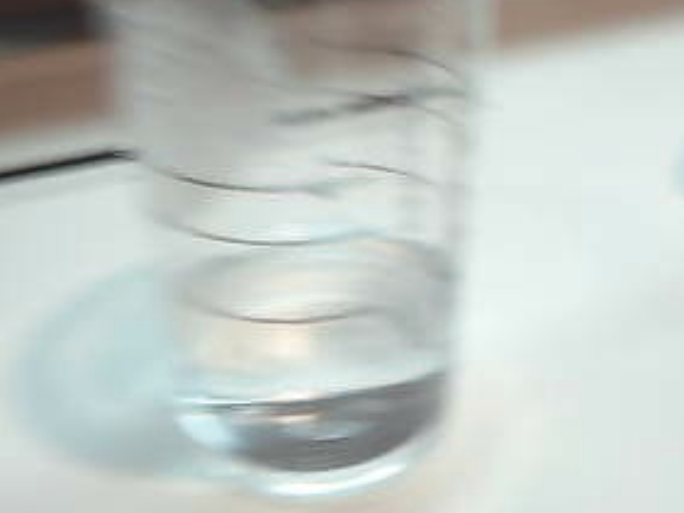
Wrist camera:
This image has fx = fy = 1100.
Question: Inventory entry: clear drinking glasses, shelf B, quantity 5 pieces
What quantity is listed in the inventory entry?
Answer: 5 pieces

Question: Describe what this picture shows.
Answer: A blurry close-up shows a clear, glass-like container with curved dark lines around it, standing on a pale surface with a bluish shadow to its left.

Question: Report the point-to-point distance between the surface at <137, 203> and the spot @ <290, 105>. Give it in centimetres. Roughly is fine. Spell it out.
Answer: twenty-one centimetres

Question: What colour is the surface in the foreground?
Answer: The surface is white.

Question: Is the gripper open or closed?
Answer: I can't tell, because no gripper is visible in the photo.

